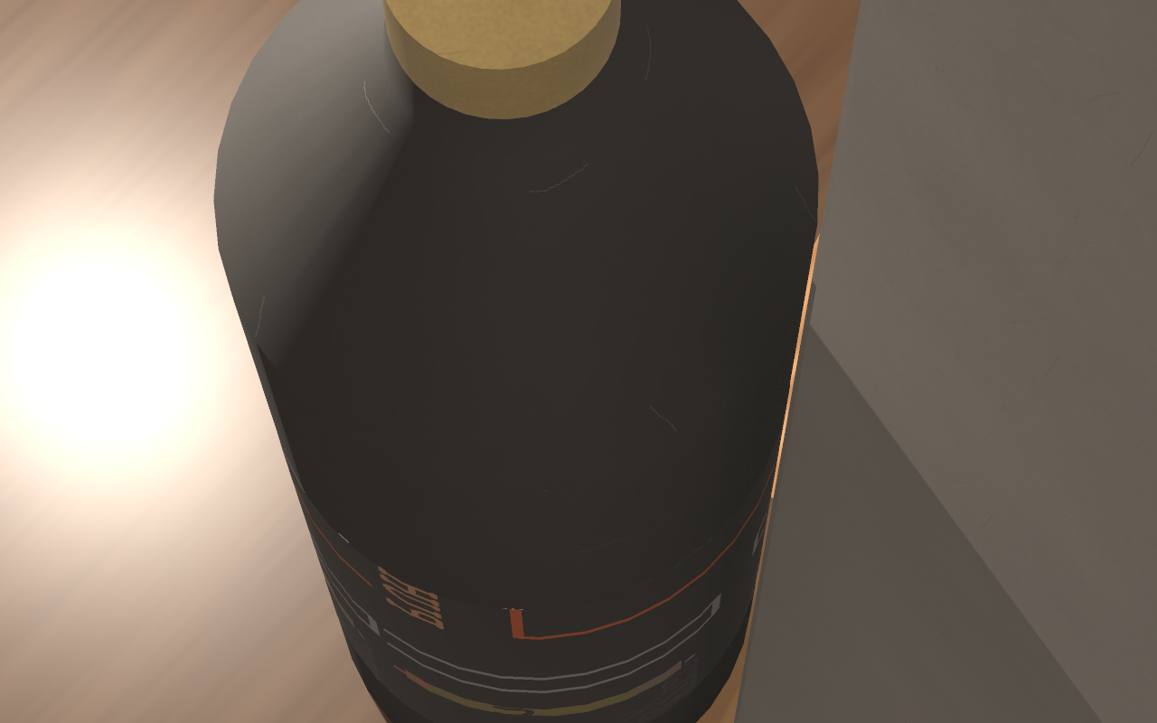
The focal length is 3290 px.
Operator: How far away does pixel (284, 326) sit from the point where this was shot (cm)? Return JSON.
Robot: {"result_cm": 46.4}
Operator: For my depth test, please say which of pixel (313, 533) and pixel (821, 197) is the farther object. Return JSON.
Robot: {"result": "pixel (821, 197)"}
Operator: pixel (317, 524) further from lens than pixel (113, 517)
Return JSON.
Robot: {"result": false}
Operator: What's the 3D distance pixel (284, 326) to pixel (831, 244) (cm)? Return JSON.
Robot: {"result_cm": 11.8}
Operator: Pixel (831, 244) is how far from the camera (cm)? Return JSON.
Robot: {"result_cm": 36.9}
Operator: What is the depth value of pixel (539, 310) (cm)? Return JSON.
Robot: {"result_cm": 44.2}
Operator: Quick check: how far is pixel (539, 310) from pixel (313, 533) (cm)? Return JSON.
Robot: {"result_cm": 15.3}
